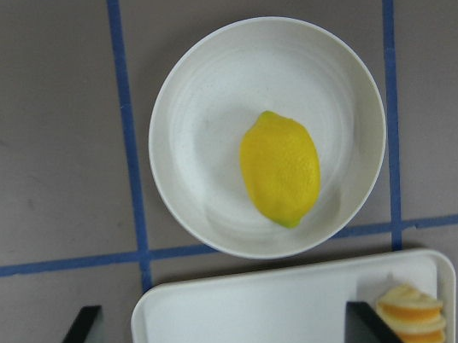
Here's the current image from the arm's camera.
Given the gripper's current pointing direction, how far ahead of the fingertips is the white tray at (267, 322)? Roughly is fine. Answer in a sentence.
The axial distance from the jaws to the white tray at (267, 322) is 21 cm.

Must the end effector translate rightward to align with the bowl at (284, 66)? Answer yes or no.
Yes.

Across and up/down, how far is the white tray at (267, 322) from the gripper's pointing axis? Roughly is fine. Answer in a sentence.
To line the gripper up with the white tray at (267, 322) in its own frame, it should move 6 cm right and 11 cm down.

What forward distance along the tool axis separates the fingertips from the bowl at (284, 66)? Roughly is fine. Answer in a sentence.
The bowl at (284, 66) lies ahead of the gripper tips, along the gripper axis, by 19 cm.

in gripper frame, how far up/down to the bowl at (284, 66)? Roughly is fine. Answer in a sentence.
In the tool frame, the vertical correction needed to align with the bowl at (284, 66) is 12 cm up.

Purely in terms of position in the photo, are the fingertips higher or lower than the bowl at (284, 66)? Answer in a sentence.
In the photo, the fingertips appear lower than the bowl at (284, 66).

